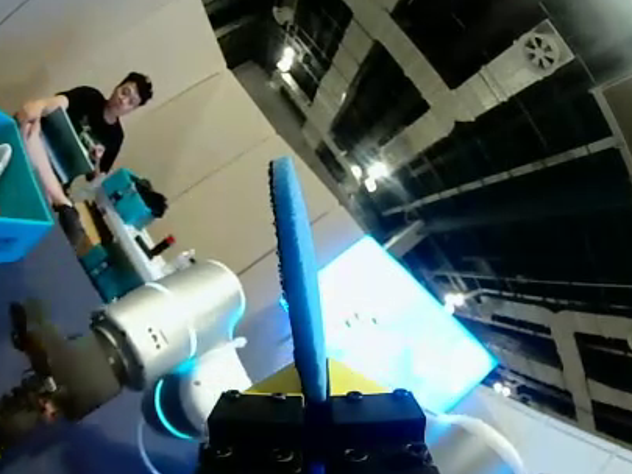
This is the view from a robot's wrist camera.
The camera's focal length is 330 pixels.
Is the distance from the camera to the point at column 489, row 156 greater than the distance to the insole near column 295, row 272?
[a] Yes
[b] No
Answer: a
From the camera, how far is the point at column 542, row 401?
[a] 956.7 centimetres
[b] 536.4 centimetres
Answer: b
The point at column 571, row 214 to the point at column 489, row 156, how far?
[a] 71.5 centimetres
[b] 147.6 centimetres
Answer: b
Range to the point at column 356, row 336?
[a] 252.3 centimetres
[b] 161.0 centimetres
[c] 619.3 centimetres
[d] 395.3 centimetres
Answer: b
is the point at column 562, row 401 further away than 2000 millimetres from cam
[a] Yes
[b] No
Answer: a
